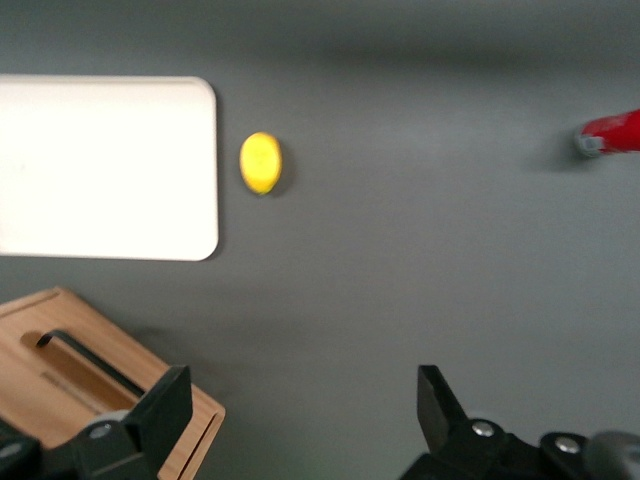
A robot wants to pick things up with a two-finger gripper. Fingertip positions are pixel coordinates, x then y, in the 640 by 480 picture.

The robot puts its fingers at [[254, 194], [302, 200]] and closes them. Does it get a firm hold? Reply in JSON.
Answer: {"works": false, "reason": "slips"}

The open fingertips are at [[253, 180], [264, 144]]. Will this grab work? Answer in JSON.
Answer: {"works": false, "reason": "too_narrow"}

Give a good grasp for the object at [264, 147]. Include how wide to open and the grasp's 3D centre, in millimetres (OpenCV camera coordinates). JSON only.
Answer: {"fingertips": [[238, 164], [288, 164]], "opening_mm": 74, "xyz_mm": [-89, -111, 563]}

